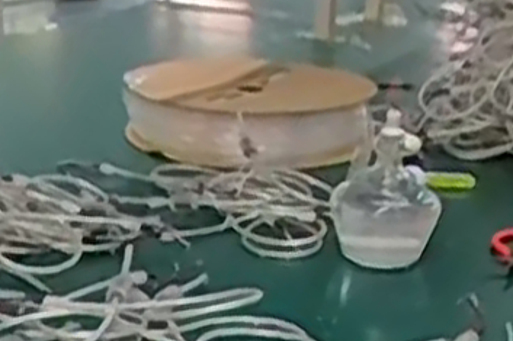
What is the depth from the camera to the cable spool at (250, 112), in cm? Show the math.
Edge pixels: (123, 91), (374, 96)
True size parallel to the image plane ~ 28.7 cm
Size in pixels = sqrt((374 - 123)**2 + (96 - 91)**2) = 251 px
Focal length ~ 1060 px
Distance = focal length * true size / size in pixels = 1060 * 28.7 / 251 = 121.2 cm
